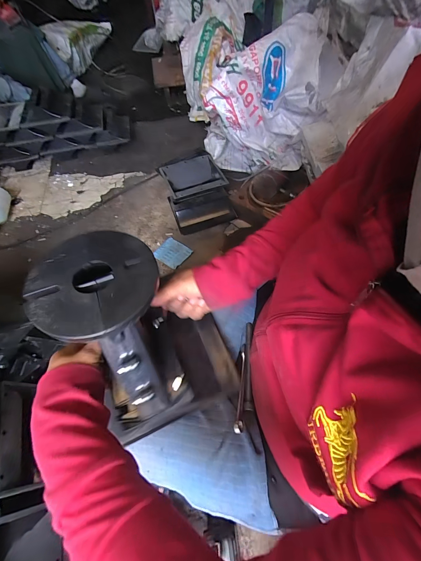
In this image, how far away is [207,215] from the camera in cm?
107.5

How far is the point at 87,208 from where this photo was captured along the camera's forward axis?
1362mm

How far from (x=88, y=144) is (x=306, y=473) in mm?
1713

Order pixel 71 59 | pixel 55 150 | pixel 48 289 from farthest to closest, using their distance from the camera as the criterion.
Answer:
pixel 71 59, pixel 55 150, pixel 48 289

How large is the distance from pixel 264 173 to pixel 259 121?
200 millimetres

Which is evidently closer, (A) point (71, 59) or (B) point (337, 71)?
(B) point (337, 71)

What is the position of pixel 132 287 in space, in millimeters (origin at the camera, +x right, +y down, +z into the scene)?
(-72, 6, 260)

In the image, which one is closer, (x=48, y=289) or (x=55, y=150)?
(x=48, y=289)

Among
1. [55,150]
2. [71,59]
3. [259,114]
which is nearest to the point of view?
[259,114]

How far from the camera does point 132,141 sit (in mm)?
1502

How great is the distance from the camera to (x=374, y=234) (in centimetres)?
16.8

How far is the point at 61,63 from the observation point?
1960mm

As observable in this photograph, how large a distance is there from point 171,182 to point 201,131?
59.7 cm

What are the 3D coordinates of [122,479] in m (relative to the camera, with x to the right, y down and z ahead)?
(-0.076, 0.175, 0.246)

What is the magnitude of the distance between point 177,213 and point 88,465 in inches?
36.32

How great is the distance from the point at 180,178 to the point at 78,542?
116.4 cm

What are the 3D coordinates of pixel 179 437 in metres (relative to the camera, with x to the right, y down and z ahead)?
(-0.041, 0.225, 0.394)

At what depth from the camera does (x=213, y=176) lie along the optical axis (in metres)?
1.239

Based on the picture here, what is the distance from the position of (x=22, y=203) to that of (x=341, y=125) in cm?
150.3

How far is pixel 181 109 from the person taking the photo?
1.830m

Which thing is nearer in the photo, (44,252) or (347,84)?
(347,84)

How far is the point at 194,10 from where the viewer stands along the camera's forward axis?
1807 millimetres

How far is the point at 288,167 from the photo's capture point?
1.081 m
